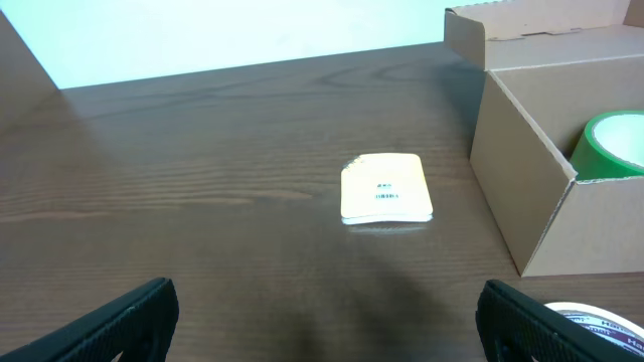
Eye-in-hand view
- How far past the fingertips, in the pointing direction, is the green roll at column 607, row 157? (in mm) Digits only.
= 159
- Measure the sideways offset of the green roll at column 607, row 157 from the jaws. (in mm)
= 216 to the right
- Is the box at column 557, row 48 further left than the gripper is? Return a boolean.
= False
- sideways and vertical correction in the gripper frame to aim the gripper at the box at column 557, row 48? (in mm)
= 221 to the right, 50 up
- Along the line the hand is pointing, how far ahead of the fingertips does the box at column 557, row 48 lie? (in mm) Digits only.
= 260
